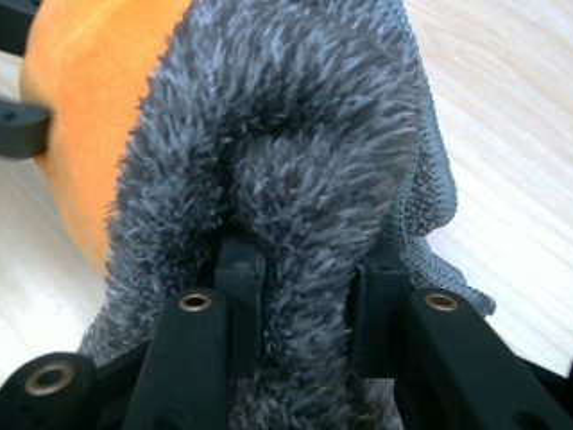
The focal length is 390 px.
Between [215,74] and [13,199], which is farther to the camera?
[13,199]

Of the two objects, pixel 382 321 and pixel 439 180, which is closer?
pixel 382 321

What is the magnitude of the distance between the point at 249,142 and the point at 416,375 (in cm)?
5.5

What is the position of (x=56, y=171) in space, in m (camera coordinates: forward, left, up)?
(0.130, 0.080, 0.015)

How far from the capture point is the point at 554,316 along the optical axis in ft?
0.64

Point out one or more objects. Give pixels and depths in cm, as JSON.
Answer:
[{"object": "grey cover", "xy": [294, 162], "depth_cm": 8.0}]

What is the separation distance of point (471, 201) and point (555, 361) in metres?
0.08

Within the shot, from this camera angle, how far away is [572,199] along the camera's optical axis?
214mm

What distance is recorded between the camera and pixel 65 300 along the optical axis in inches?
7.08

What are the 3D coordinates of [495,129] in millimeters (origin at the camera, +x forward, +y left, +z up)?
(225, -116, 47)

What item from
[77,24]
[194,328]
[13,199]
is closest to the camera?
[194,328]

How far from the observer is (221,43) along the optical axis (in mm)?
75

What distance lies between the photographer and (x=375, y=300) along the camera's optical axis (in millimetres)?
80

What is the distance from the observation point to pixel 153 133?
0.259 ft

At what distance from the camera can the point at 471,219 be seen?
0.21 m

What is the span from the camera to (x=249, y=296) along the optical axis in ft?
0.26

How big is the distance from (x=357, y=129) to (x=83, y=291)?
0.16 m

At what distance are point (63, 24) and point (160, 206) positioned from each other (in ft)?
0.26
